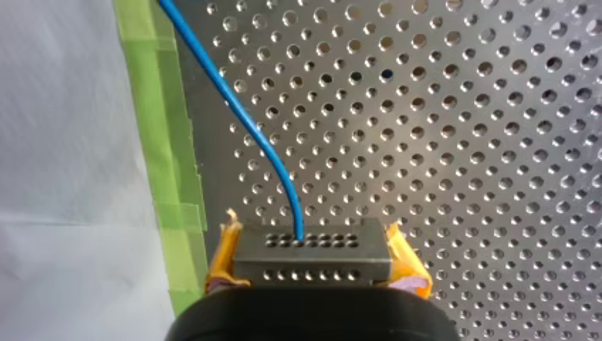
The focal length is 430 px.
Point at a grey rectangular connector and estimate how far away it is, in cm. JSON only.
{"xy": [313, 264], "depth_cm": 10.8}
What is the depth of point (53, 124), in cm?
34.5
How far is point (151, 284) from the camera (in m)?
0.40
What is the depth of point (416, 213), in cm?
32.4
